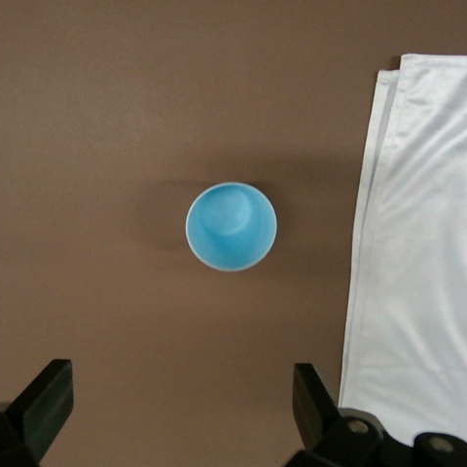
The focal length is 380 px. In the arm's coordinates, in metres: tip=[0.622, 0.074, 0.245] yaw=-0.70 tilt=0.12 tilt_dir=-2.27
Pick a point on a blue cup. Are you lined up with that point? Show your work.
Blue cup: at (231, 226)
Where the gripper would land: (197, 247)
Offset right in the image ≈ 0.037 m
Offset up in the image ≈ 0.023 m
Image right, in the arm's axes = (cos(yaw), sin(yaw)) = (cos(-0.70), sin(-0.70)) = (0.765, -0.644)
Image up, in the arm's axes = (-sin(yaw), cos(yaw)) = (0.644, 0.765)
Move = offset right × image right + offset up × image up = 0.037 × (0.765, -0.644) + 0.023 × (0.644, 0.765) = (0.043, -0.006) m
Target = tip + move = (0.622, 0.074) + (0.043, -0.006) = (0.665, 0.068) m
Length of the move = √(0.043² + (-0.006)²) = 0.043 m
Lined up (within 0.02 m)? 0.043 ≥ 0.02, so no
